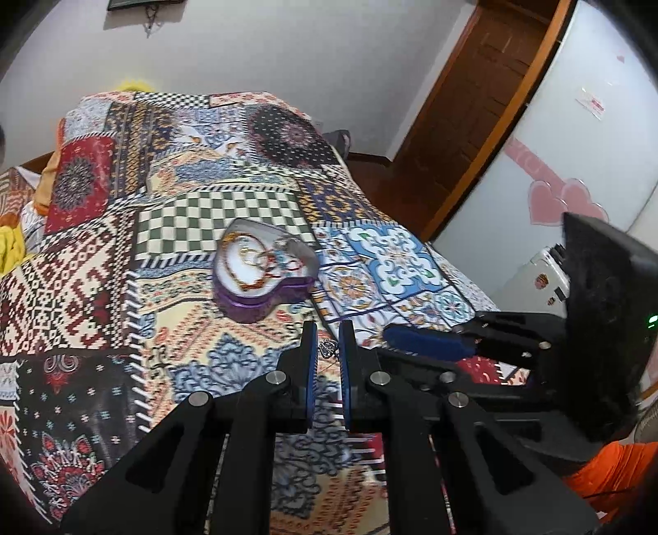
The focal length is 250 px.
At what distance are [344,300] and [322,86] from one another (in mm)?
1577

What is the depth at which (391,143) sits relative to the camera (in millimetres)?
2047

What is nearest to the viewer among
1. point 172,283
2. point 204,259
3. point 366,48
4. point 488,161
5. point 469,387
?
point 469,387

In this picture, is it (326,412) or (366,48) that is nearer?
(326,412)

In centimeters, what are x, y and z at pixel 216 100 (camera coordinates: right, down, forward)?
(-33.5, -48.8, 57.7)

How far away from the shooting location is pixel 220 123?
55.8 centimetres

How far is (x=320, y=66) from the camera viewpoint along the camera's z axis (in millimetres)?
1180

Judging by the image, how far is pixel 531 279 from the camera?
0.652 meters

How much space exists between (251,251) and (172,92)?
1310mm

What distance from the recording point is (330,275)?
27.4 centimetres

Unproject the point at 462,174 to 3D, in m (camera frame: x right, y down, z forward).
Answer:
(0.944, -0.649, 1.544)

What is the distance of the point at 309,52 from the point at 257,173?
128.9 cm

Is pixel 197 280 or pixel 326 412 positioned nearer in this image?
pixel 326 412

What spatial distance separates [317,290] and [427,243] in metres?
1.217

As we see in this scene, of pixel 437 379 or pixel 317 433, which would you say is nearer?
pixel 437 379

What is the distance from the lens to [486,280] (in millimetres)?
1064

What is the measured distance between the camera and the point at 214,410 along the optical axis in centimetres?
6.2

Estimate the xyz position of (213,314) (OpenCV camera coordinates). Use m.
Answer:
(-0.097, 0.041, 0.192)

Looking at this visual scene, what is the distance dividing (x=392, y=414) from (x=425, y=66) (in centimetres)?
223.7

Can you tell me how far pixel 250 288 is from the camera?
0.191 meters

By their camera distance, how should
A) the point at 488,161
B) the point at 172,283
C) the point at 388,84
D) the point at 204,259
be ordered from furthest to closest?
the point at 388,84 → the point at 488,161 → the point at 204,259 → the point at 172,283

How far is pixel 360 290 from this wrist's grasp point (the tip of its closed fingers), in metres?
0.145

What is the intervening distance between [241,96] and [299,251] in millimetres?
664

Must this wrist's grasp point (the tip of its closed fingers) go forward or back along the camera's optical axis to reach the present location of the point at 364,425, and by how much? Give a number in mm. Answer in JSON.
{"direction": "back", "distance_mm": 65}

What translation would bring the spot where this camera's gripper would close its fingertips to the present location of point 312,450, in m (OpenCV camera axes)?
(-0.011, 0.085, 0.001)

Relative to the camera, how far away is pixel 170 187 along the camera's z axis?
1.173 ft

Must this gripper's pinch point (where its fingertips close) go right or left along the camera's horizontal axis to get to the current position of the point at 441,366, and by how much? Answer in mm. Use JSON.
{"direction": "right", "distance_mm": 58}
